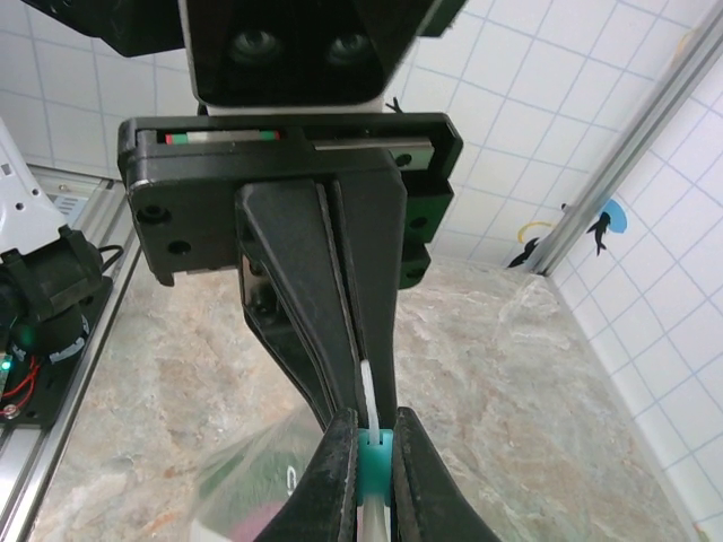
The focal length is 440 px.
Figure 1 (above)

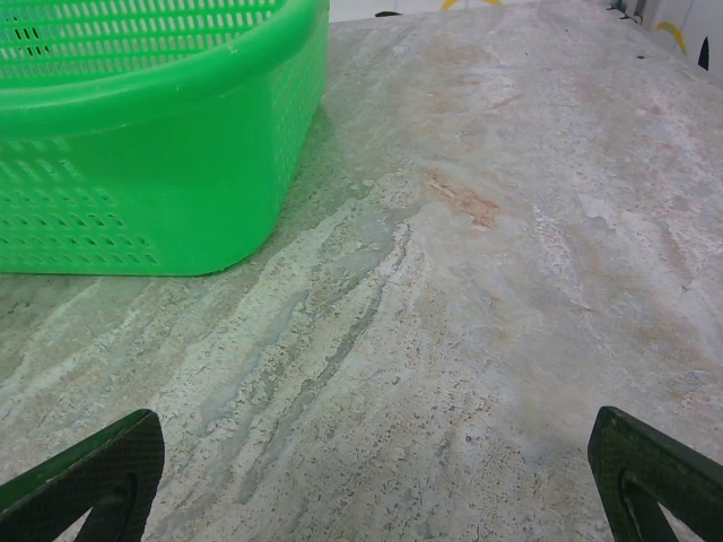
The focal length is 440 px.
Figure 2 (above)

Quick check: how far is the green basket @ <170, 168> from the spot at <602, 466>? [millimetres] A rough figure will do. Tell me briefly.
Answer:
About 143 millimeters, straight-line.
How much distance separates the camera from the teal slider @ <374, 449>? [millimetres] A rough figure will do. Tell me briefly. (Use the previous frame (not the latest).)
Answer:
It's roughly 90 millimeters from the lens.
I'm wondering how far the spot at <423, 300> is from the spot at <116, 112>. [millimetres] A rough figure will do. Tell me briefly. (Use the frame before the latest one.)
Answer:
I'd say 529 millimeters.
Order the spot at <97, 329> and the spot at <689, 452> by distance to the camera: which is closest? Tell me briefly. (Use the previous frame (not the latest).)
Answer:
The spot at <97, 329>, by the look of it.
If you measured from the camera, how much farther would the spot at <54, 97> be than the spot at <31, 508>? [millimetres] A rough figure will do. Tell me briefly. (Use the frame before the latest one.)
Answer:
230 millimeters farther.
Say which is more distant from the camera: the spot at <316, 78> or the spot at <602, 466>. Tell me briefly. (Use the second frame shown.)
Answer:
The spot at <316, 78> is the farther one.
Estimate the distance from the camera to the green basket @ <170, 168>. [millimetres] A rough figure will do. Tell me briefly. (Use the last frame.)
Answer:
142 millimeters.
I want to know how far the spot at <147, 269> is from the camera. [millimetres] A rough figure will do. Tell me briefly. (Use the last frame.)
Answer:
Looks like 188 millimeters.
